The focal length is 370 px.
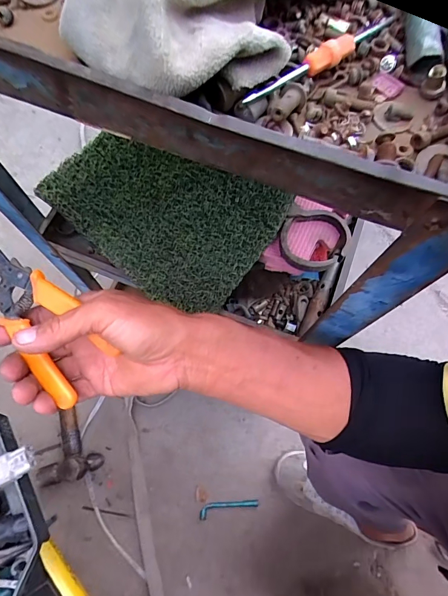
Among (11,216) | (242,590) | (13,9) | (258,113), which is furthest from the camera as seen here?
(242,590)

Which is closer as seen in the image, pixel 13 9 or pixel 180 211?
pixel 13 9

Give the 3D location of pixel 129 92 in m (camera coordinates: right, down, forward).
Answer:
(-0.045, -0.097, 0.176)

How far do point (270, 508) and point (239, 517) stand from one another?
6.4 cm

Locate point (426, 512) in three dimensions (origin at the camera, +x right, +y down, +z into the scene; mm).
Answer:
(219, 232, 404)

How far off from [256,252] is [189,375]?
0.208 meters

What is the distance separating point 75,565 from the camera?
702 mm

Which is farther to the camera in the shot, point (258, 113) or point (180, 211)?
point (180, 211)

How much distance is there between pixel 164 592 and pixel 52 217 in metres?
0.677

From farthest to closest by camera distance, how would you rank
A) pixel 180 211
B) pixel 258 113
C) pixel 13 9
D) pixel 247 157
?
1. pixel 180 211
2. pixel 13 9
3. pixel 258 113
4. pixel 247 157

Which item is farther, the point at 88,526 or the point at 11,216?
the point at 88,526

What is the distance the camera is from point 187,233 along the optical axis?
46.6 cm

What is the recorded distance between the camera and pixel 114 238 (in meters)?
0.486

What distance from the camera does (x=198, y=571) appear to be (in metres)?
0.691

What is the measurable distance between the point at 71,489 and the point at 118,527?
0.388ft

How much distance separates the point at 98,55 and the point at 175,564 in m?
0.800

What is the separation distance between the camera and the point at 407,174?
0.166 meters

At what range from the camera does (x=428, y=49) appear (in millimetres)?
221

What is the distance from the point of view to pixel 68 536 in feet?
2.330

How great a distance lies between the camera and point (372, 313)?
29.4 centimetres

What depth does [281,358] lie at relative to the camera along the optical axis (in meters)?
0.306

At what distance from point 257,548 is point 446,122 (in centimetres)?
76.5

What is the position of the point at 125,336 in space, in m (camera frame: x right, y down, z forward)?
(-0.068, 0.027, 0.258)
